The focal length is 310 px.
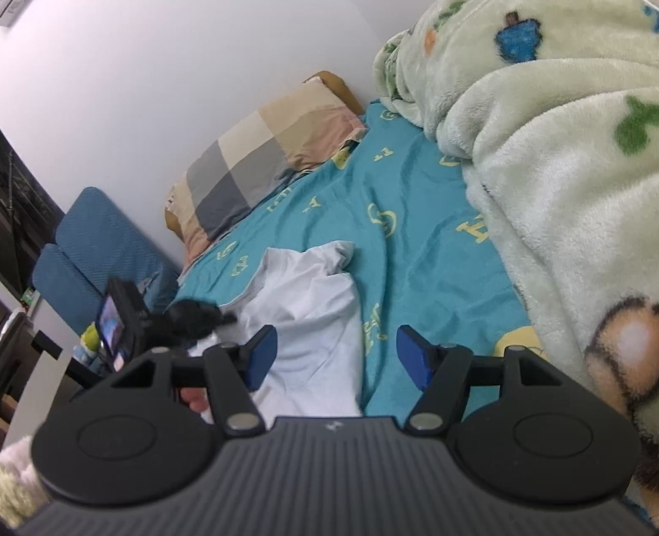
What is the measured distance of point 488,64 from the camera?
200 millimetres

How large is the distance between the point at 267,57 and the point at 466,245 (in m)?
1.090

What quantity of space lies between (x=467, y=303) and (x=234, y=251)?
576 millimetres

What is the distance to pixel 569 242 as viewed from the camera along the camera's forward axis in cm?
12.5

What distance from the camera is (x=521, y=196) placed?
0.165 meters

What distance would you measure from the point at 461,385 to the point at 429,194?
0.407 metres

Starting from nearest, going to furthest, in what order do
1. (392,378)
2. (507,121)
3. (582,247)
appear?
(582,247) → (507,121) → (392,378)

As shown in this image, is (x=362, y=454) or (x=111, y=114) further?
(x=111, y=114)

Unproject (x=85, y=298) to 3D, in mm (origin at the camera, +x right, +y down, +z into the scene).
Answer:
(-1163, 155, 1143)

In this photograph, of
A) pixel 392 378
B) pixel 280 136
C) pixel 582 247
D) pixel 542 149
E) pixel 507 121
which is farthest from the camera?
pixel 280 136

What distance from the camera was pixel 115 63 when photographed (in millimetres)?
828

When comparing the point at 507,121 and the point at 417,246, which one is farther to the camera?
the point at 417,246

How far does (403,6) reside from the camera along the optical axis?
2.329 feet

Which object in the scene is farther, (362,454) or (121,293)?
(121,293)

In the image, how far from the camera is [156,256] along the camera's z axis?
1239 millimetres

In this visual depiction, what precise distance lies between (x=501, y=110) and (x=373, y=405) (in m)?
0.259

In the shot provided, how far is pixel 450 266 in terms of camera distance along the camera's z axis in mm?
332

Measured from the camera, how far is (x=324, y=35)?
38.64 inches

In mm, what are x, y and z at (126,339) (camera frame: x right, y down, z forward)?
(-204, 73, 260)

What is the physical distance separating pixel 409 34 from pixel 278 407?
567 mm

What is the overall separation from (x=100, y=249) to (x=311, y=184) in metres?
1.085

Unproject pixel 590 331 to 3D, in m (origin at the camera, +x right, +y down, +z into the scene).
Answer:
(0.123, 0.031, 0.107)

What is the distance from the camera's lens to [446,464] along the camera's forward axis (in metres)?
0.045
